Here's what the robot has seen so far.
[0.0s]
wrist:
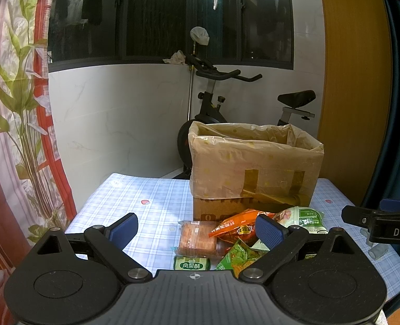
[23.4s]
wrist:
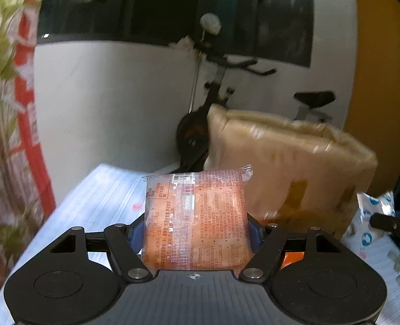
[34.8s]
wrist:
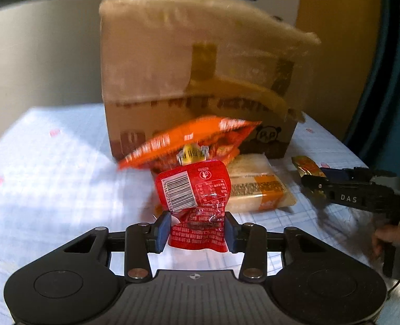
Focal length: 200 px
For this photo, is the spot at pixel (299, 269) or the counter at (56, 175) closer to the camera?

The spot at pixel (299, 269)

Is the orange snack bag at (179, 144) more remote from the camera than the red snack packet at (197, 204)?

Yes

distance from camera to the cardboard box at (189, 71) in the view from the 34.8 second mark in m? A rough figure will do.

0.2 metres

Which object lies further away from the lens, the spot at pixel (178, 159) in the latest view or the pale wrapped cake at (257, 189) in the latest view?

The pale wrapped cake at (257, 189) in the latest view

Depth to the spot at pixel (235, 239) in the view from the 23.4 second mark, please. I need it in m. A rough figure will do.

0.1 metres

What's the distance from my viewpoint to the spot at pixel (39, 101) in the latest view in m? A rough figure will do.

0.5 metres

